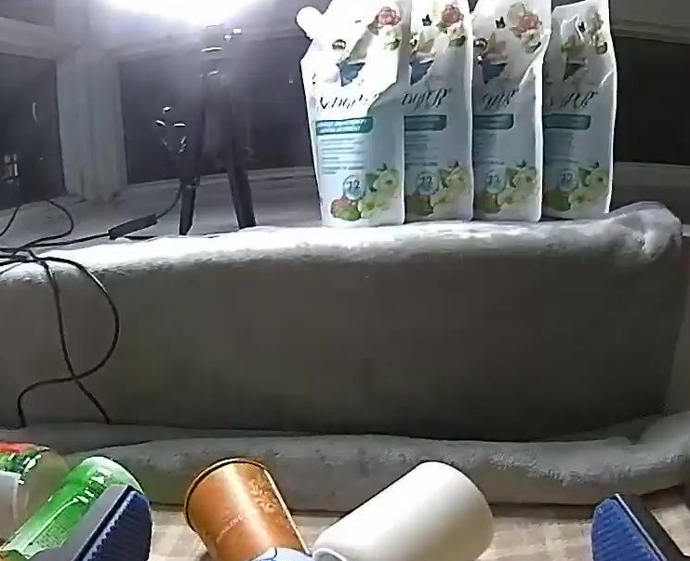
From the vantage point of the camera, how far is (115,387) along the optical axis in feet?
1.484

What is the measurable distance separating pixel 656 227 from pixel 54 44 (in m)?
1.121

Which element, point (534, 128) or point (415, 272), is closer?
point (415, 272)

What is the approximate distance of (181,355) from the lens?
17.39 inches

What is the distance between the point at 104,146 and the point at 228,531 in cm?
105.3

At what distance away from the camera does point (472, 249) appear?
1.341 ft

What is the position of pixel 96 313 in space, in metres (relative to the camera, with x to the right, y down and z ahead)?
(-0.203, 0.023, 0.437)

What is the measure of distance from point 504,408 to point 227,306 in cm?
23.0

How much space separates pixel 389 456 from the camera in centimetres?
40.0

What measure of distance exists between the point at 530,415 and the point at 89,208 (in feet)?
3.112

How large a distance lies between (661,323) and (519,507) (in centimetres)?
18.3

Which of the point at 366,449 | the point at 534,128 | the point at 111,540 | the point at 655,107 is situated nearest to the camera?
the point at 111,540

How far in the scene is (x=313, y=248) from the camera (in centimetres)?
42.2

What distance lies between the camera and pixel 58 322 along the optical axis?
442 millimetres

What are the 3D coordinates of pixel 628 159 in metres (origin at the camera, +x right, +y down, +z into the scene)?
(0.608, -0.274, 1.120)

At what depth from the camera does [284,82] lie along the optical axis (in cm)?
115.3

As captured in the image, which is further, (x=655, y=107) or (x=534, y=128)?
(x=655, y=107)

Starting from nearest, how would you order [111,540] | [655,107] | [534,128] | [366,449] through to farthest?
[111,540] < [366,449] < [534,128] < [655,107]

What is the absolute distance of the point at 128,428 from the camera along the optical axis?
1.498 ft

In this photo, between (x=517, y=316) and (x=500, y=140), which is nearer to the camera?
(x=517, y=316)

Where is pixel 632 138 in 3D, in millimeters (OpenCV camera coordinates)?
(616, -321, 1106)

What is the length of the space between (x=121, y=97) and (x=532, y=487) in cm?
116.3

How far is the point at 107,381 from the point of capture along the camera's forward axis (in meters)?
0.452
